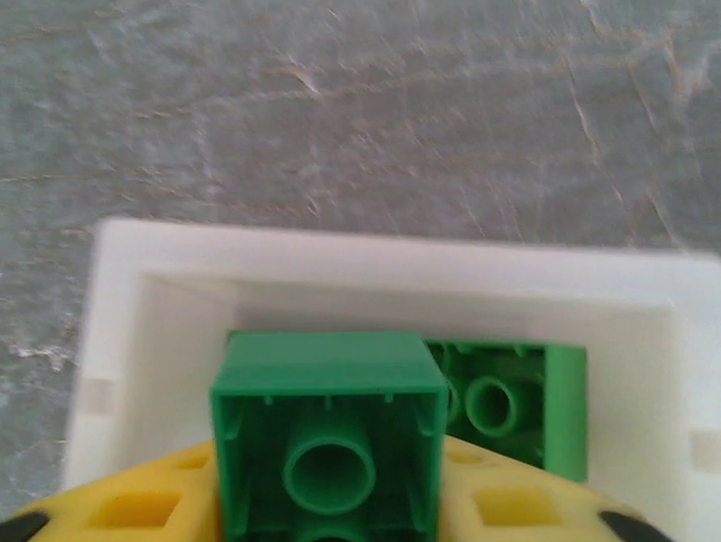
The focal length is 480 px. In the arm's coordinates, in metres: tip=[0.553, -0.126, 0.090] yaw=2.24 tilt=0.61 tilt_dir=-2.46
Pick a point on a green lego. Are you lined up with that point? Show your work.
Green lego: pixel (328, 441)
Where the gripper would land if lowered straight down: (330, 460)
Error right in the picture ≈ 0.000 m
Error up in the picture ≈ 0.009 m
Picture right, in the arm's axes = (cos(yaw), sin(yaw)) = (cos(2.24), sin(2.24)) = (-0.620, 0.784)
Picture up, in the arm's axes = (-sin(yaw), cos(yaw)) = (-0.784, -0.620)
Move = error right · picture right + error up · picture up = 0.000 · (-0.620, 0.784) + 0.009 · (-0.784, -0.620) = (-0.007, -0.006) m
Goal = tip + move = (0.553, -0.126) + (-0.007, -0.006) = (0.546, -0.132) m
Distance to move = √((-0.007)² + (-0.006)²) = 0.009 m
Lined up (within 0.02 m)? 0.009 < 0.02, so yes
